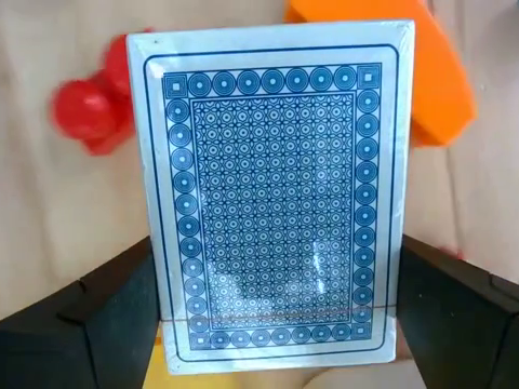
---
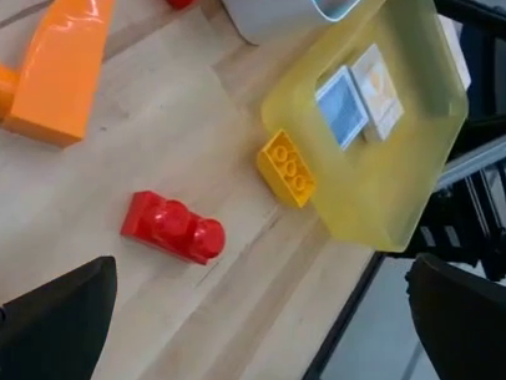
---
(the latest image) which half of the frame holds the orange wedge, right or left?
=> left
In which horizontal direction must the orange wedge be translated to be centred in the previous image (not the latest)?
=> left
